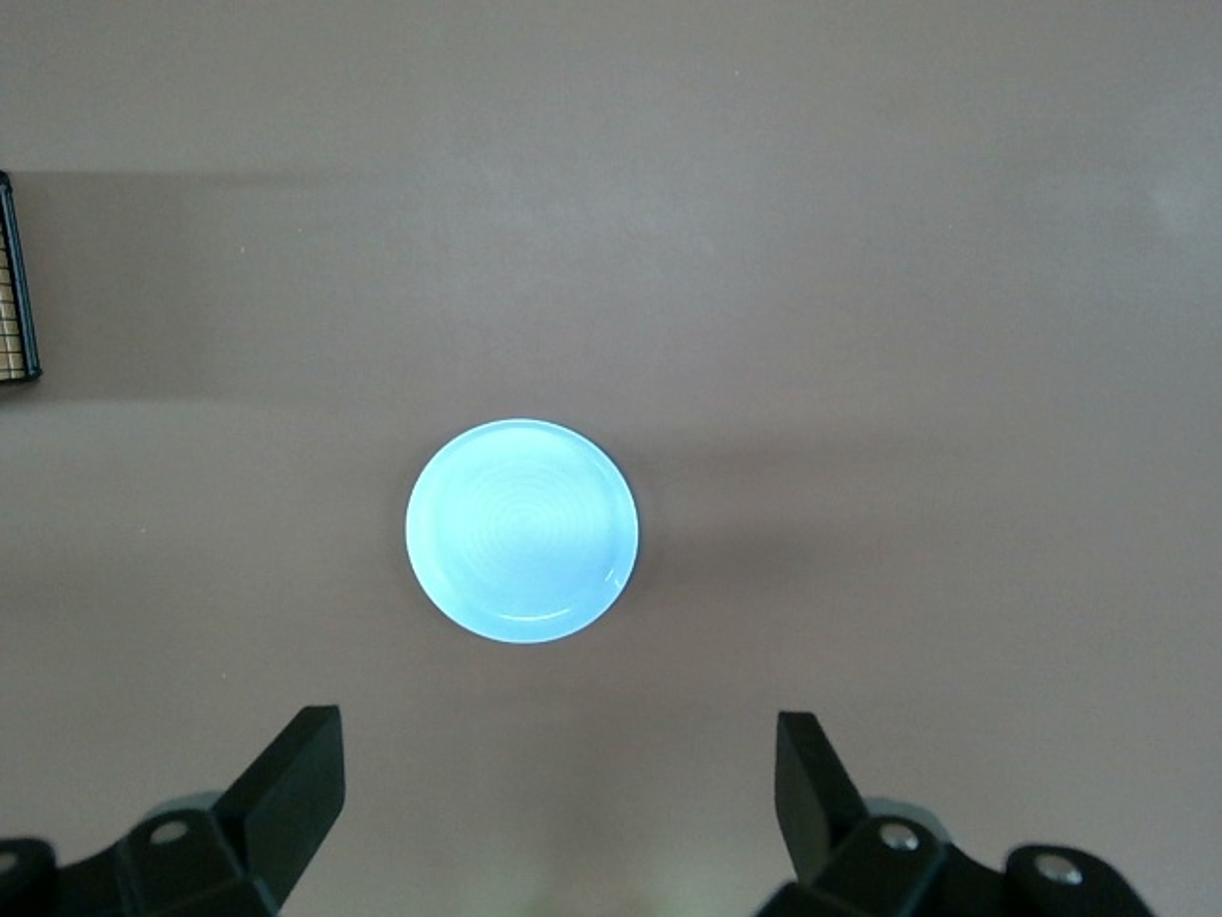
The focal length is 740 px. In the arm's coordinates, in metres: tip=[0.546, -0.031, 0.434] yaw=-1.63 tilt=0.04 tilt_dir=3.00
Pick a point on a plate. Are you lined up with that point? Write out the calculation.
Plate: pixel (524, 535)
Spot straight below the gripper: (598, 452)
Gap right in the image ≈ -0.063 m
Gap up in the image ≈ -0.069 m
Image right, in the arm's axes = (cos(yaw), sin(yaw)) = (cos(-1.63), sin(-1.63)) = (-0.059, -0.998)
Image up, in the arm's axes = (-sin(yaw), cos(yaw)) = (0.998, -0.059)
Move = gap right · image right + gap up · image up = -0.063 · (-0.059, -0.998) + (-0.069) · (0.998, -0.059) = (-0.065, 0.067) m
Goal = tip + move = (0.546, -0.031) + (-0.065, 0.067) = (0.481, 0.036) m
Length of the move = √((-0.065)² + 0.067²) = 0.093 m
Lined up (within 0.02 m)? 0.093 ≥ 0.02, so no
